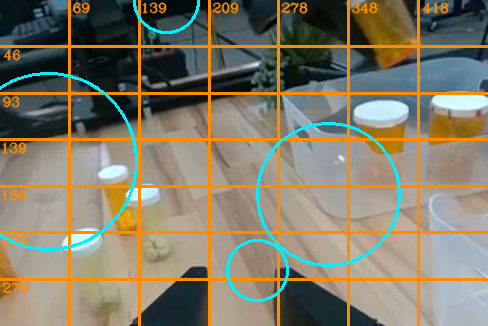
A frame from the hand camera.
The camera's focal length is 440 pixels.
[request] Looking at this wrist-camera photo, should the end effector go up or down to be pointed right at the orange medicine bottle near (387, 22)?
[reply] up
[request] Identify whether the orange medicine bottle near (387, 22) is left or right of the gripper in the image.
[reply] right
